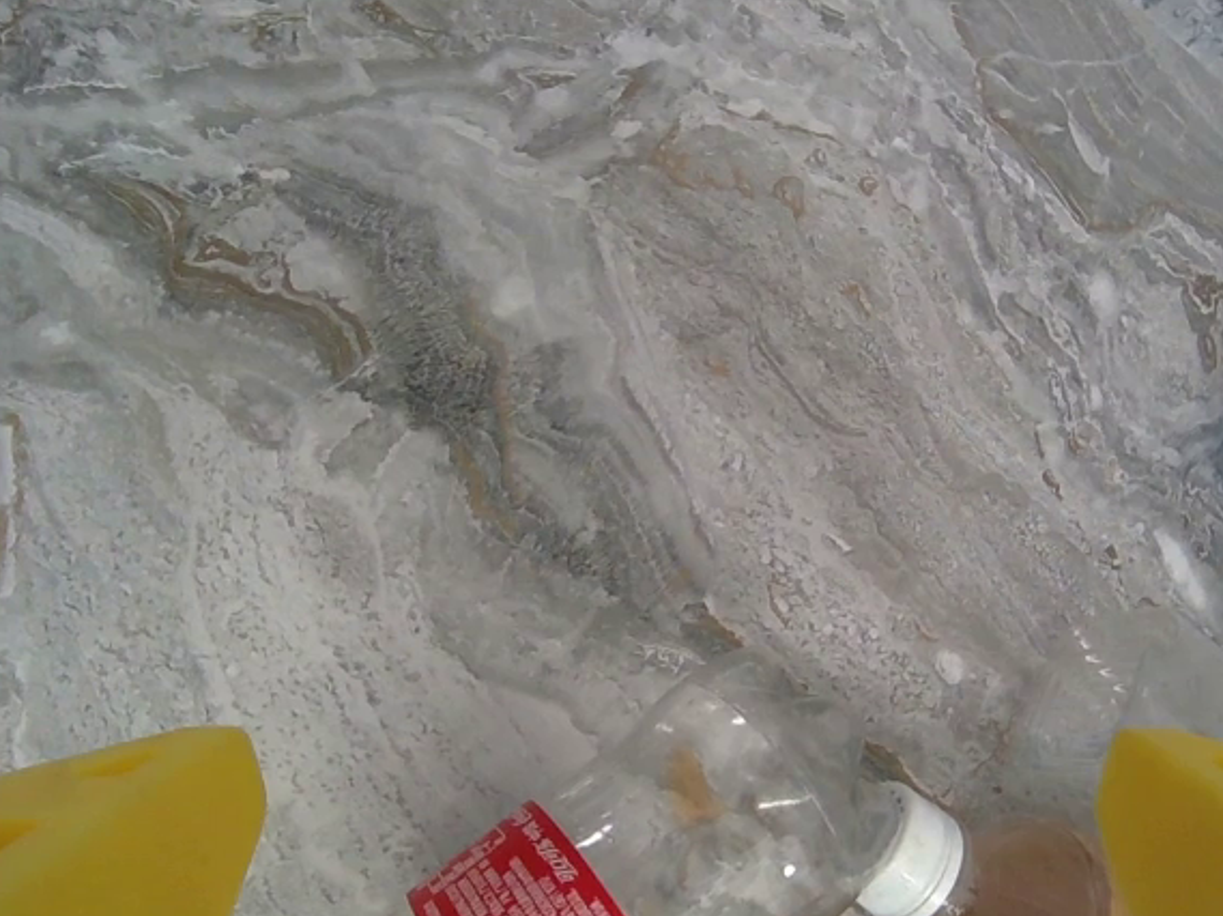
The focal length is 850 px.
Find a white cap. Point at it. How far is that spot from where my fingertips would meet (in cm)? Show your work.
Where the fingertips would meet: pixel (677, 776), depth ≈ 9.3 cm
White cap: pixel (916, 876), depth ≈ 19.5 cm
Forward = object depth − fingertip depth = 19.5 − 9.3 = 10.2 cm
Right of the fingertips ≈ 5.7 cm
Down from the fingertips ≈ 6.2 cm
Distance = √(forward² + right² + down²) = √(10.2² + 5.7² + 6.2²) = 13.2 cm
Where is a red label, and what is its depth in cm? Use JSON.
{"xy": [519, 904], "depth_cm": 15.9}
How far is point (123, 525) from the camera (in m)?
0.199
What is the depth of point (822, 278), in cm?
28.9
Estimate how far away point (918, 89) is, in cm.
33.1
